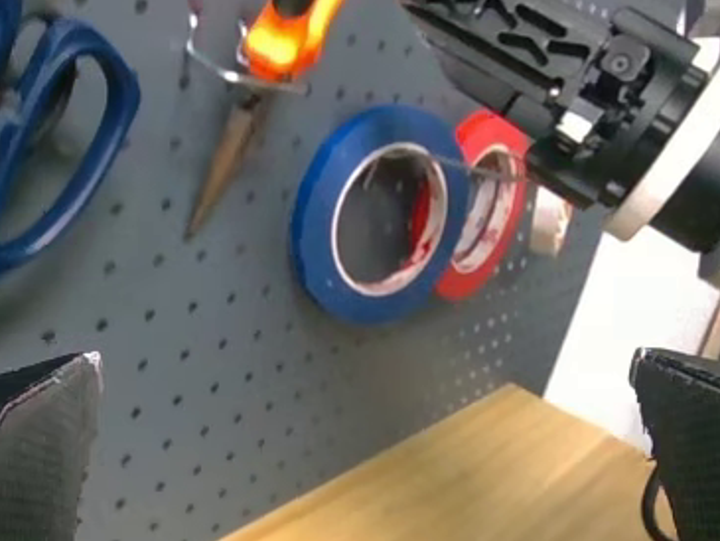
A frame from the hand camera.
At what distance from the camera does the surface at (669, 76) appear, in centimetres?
~23.8 cm.
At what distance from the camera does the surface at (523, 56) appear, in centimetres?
~25.0 cm.
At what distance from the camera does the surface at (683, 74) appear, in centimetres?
~23.9 cm.
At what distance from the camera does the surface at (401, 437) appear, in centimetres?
~58.3 cm.
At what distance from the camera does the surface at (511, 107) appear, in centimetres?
~26.4 cm.
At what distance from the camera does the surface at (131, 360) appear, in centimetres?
~32.7 cm.
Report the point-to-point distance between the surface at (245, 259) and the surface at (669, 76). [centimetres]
~19.5 cm.
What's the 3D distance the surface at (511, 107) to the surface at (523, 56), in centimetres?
~1.9 cm.
